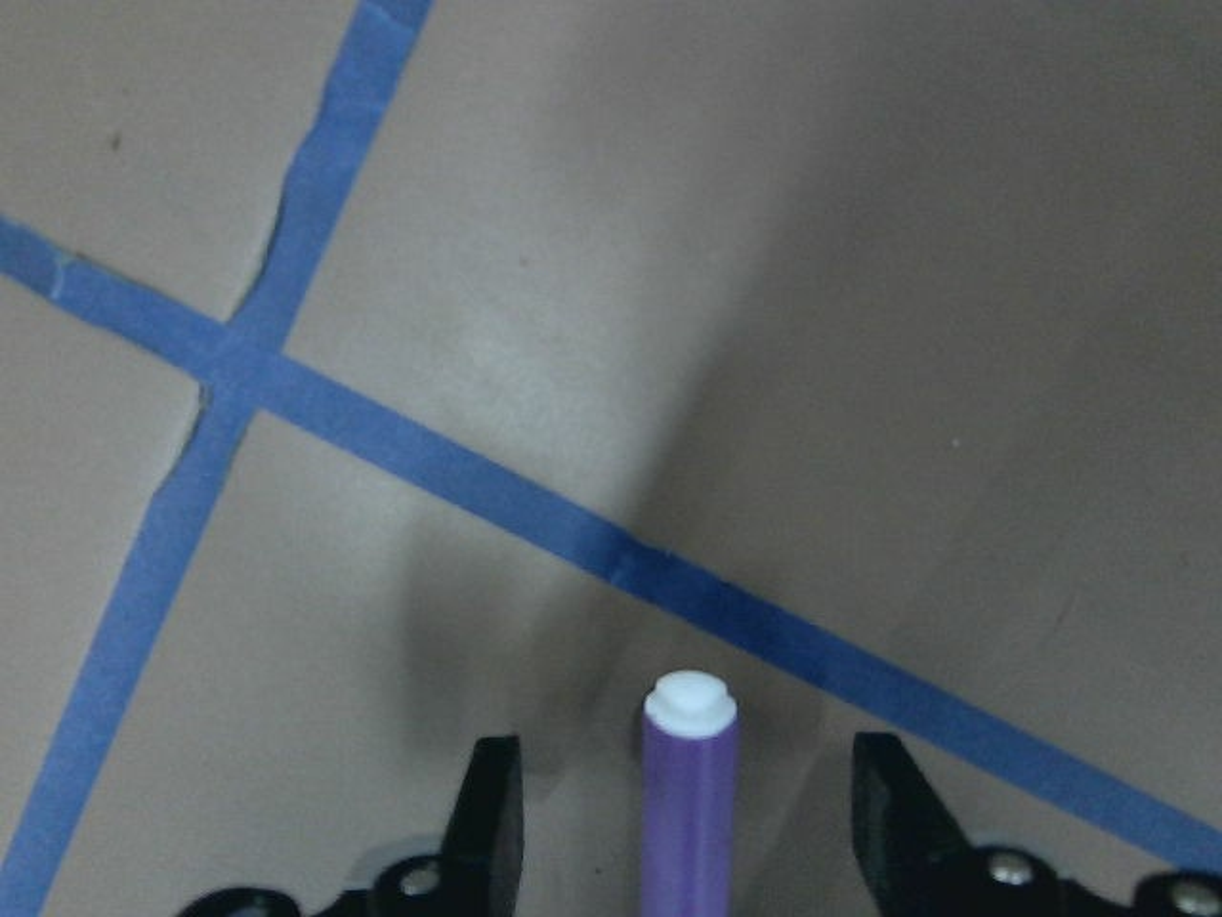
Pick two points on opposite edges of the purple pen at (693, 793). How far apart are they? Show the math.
Real span ~ 1.5 cm
Opposite edges: (645, 793), (732, 794)
Apparent span = sqrt((732 - 645)**2 + (794 - 793)**2) = 87 px
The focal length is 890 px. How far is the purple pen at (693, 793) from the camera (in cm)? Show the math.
Distance = focal length * real span / apparent span = 890 * 1.5 / 87 = 15.3 cm
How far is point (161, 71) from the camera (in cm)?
13.4
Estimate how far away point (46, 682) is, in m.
0.16
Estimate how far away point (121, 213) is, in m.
0.14
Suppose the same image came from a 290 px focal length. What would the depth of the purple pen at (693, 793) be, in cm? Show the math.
Distance = focal length * real span / apparent span = 290 * 1.5 / 87 = 5.0 cm
